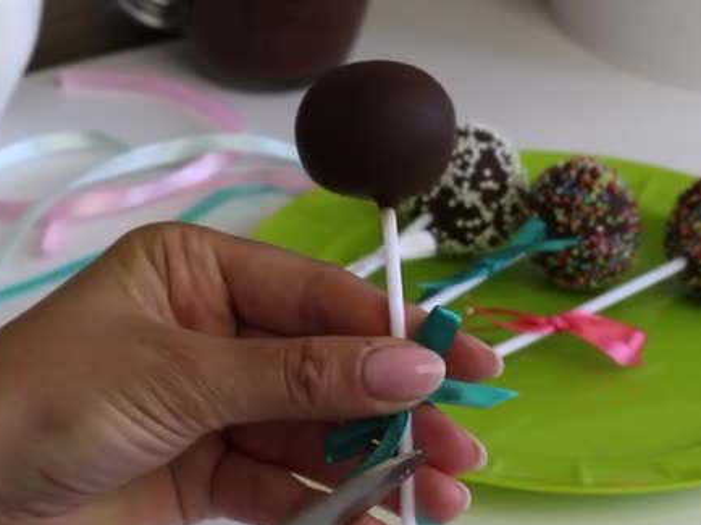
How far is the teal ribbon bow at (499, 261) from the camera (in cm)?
66.7
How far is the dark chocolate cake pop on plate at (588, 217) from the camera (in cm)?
66.4
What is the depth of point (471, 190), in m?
0.682
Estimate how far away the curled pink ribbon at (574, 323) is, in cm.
63.7
